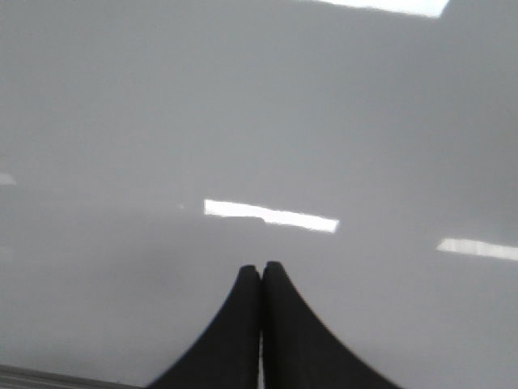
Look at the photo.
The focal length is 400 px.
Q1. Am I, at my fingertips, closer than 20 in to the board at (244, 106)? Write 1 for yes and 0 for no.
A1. 1

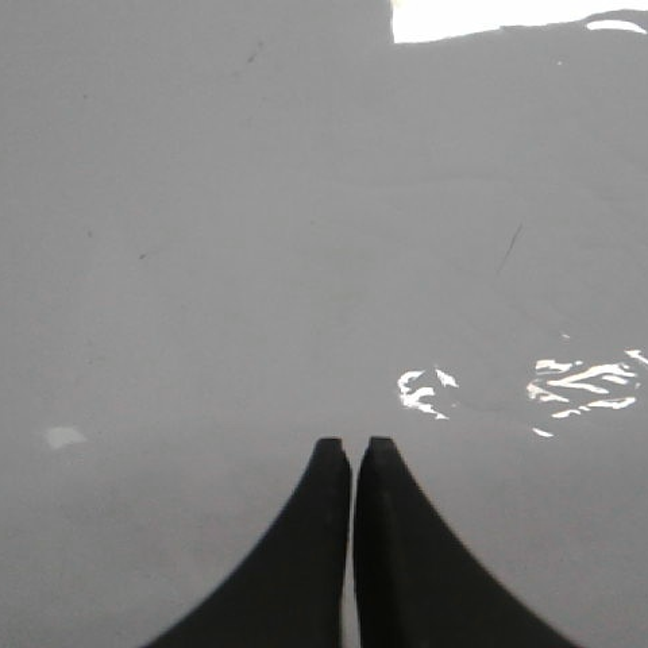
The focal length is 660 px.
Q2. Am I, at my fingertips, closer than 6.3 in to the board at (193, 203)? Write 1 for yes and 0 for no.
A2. 1

